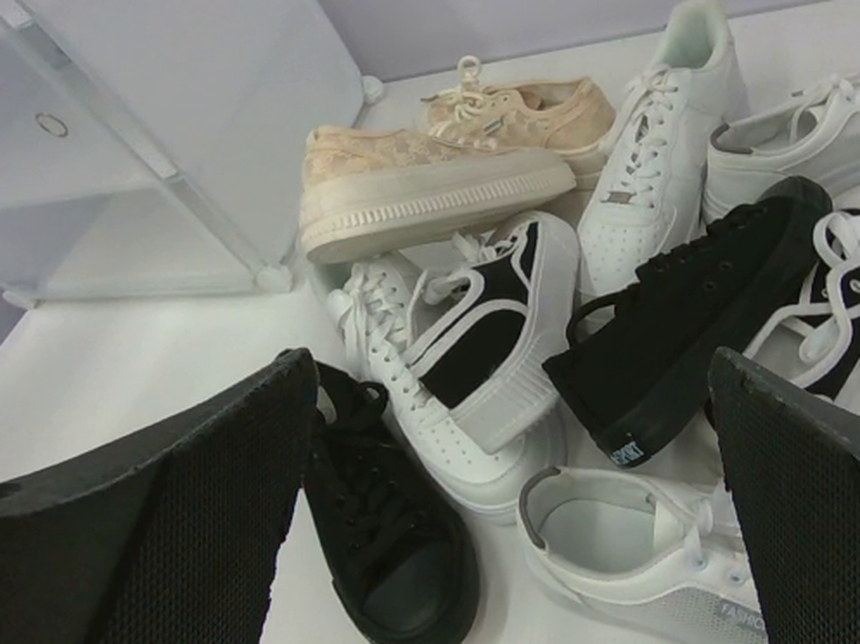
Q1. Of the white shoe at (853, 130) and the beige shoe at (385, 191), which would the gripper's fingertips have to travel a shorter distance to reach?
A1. The beige shoe

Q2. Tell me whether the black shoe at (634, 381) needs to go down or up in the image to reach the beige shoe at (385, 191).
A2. Up

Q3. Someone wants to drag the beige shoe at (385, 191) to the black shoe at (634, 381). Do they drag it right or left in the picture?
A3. Right

